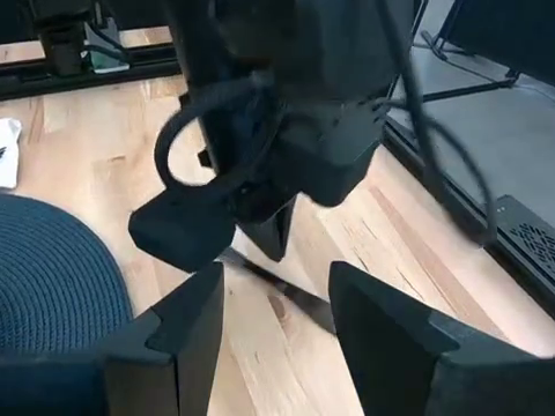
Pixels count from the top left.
For the fingers to line up with the thin dark utensil at [313, 306], the hand should shift five centimetres right.
The approach-axis offset between the TCP and the thin dark utensil at [313, 306] is eighteen centimetres.
Pointing the TCP at the thin dark utensil at [313, 306] means moving it in the image down.
